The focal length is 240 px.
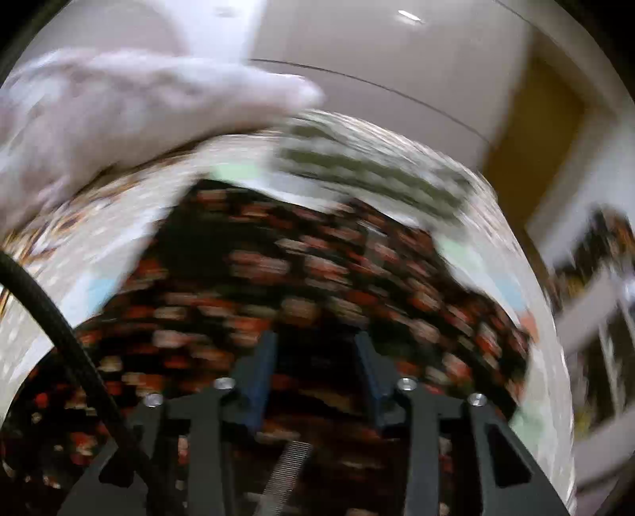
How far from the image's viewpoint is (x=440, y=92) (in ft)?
4.235

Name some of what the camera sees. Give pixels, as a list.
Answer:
- garment [318, 270]

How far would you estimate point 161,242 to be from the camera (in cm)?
19.7

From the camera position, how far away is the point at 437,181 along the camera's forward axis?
0.400m

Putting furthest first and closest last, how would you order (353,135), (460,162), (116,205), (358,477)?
(460,162), (353,135), (116,205), (358,477)

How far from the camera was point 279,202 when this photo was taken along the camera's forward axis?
336mm

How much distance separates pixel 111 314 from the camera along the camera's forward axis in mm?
156

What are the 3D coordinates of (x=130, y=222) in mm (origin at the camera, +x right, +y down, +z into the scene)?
(-248, -69, 256)

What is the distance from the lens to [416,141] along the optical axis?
1641 millimetres

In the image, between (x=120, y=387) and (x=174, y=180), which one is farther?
(x=174, y=180)

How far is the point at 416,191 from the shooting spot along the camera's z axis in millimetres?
411

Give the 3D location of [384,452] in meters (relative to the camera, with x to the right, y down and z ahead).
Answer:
(0.055, 0.140, 0.146)

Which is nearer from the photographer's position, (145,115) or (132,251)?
(132,251)

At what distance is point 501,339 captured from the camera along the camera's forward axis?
9.38 inches

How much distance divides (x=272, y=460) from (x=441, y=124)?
7.027 feet

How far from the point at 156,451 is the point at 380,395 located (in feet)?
0.239

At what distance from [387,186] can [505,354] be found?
13.42 inches

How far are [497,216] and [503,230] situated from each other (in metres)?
0.115
